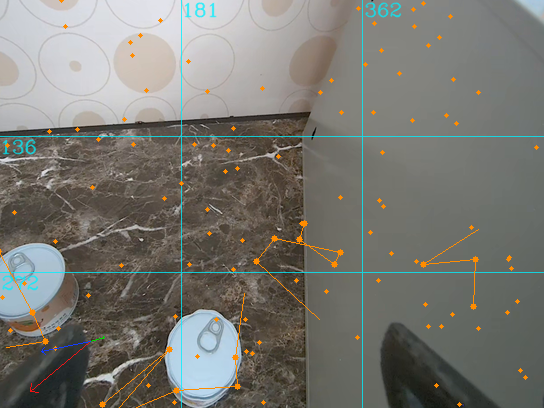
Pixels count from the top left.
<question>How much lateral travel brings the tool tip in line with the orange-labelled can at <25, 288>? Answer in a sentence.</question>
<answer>It comes to 20.9 cm to the left.</answer>
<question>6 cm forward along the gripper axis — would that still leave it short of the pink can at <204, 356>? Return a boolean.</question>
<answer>true</answer>
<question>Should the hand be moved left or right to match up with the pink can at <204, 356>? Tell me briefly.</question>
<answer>Left for the pink can at <204, 356>.</answer>
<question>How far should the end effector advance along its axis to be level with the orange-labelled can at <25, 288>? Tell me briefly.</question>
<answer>Roughly 16.4 cm.</answer>
